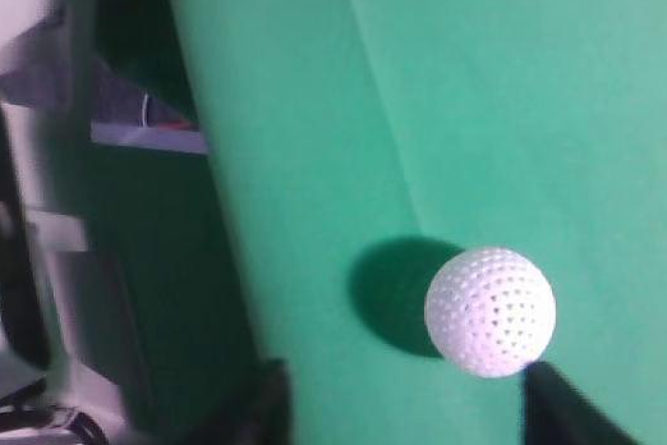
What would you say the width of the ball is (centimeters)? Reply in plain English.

To grasp the ball, the gripper must open about 4.0 cm.

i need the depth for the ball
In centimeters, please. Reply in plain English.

The range from the camera to the ball is 18.5 cm.

